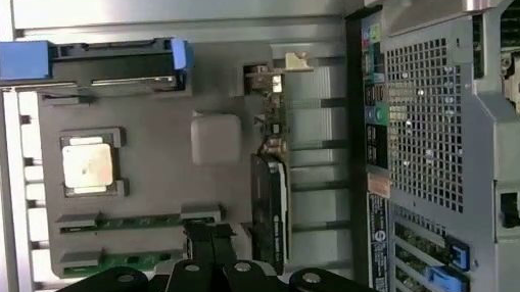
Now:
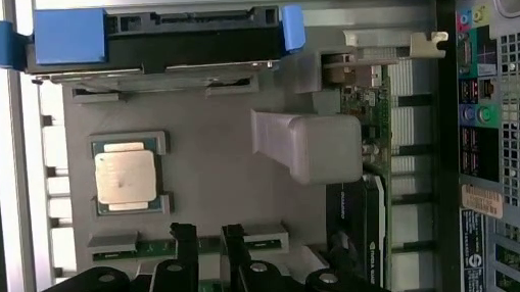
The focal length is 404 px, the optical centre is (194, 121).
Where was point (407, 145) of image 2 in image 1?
[327, 140]
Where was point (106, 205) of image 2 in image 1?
[72, 189]
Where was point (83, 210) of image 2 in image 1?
[53, 193]
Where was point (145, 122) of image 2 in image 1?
[103, 120]
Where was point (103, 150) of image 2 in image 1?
[69, 144]
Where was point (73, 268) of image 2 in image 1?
[46, 241]
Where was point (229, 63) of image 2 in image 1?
[137, 78]
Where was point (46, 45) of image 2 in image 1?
[8, 66]
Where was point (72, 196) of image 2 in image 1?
[45, 182]
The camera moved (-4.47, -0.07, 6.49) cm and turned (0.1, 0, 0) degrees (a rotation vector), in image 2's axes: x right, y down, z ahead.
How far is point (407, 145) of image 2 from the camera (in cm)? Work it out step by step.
Match in image 1: (327, 140)
Lens distortion: small
Without the rotation = (327, 140) rotated by (-0.1, 0, 0) degrees = (327, 141)
Shift in x = 327 − 407 = -80 px
Pixels from centre = 327 − 194 = 133 px
Depth = (focal length × move right − pixels from centre × move ahead) ÷ shift = (404 × (-4.47) − 133 × 6.49) ÷ (-80) = (-1805.88 − 863.17) ÷ (-80) = -2669.05 ÷ (-80) = 33.4 cm
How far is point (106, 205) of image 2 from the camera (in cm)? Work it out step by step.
Match in image 1: (72, 189)
Lens distortion: small
Without the rotation = (72, 189) rotated by (-0.1, 0, 0) degrees = (72, 190)
Shift in x = 72 − 106 = -34 px
Pixels from centre = 72 − 194 = -122 px
Depth = (focal length × move right − pixels from centre × move ahead) ÷ shift = (404 × (-4.47) − (-122) × 6.49) ÷ (-34) = (-1805.88 − (-791.78)) ÷ (-34) = -1014.1 ÷ (-34) = 29.8 cm
